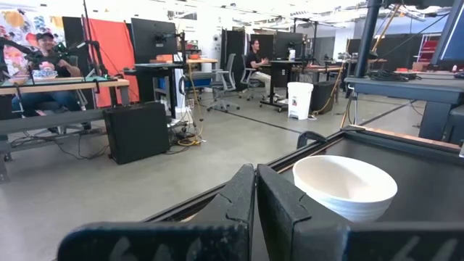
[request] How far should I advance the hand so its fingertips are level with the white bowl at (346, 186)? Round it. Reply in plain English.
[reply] The gripper's remaining advance to be level with the white bowl at (346, 186) is 0.26 metres.
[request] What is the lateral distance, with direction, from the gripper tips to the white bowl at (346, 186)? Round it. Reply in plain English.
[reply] The lateral offset of the white bowl at (346, 186) from the gripper fingertips is 0.19 metres to the right.
